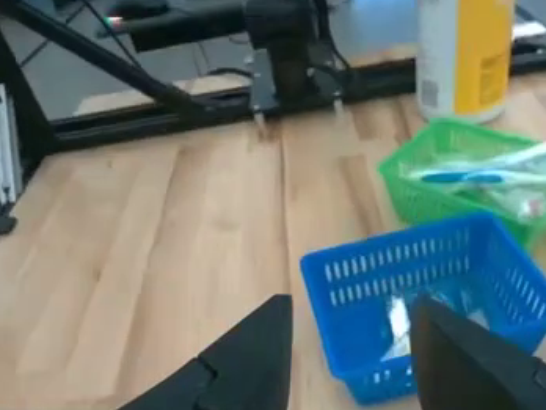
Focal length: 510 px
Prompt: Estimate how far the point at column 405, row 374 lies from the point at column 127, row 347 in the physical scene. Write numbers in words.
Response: Twenty-three centimetres.

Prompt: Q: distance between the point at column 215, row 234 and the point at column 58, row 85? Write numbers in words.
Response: Two hundred eighty-one centimetres.

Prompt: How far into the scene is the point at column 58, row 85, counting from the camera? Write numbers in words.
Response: Two hundred ninety-nine centimetres.

